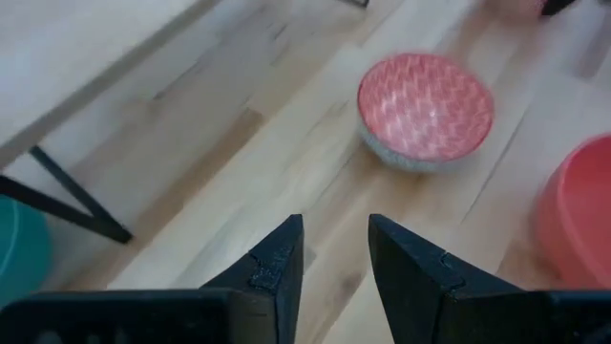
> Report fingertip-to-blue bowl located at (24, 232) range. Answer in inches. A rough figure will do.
10 in
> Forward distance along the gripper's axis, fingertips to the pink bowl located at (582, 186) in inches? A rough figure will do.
6 in
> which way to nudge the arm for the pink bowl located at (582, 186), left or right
right
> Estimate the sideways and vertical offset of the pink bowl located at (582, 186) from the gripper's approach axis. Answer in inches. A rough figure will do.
right 10 in, then down 2 in
